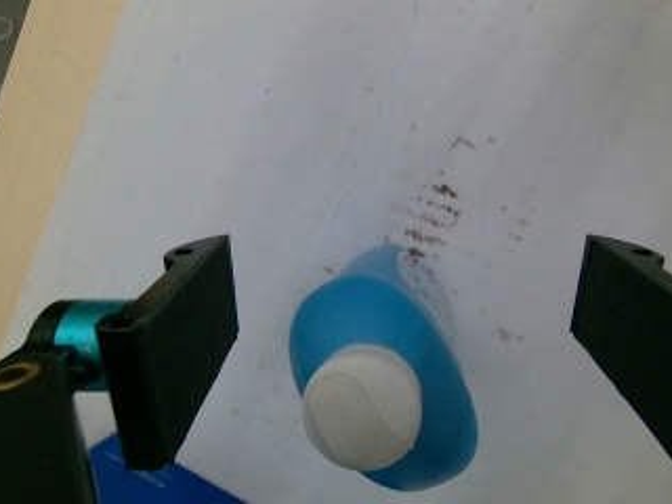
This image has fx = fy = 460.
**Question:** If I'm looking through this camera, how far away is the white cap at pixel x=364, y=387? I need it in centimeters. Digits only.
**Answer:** 11.6

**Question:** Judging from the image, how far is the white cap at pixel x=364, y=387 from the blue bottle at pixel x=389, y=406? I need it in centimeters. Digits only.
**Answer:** 0.8

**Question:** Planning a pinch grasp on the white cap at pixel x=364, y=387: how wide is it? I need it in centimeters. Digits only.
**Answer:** 3.0

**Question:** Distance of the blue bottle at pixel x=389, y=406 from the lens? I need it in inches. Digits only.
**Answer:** 4.5

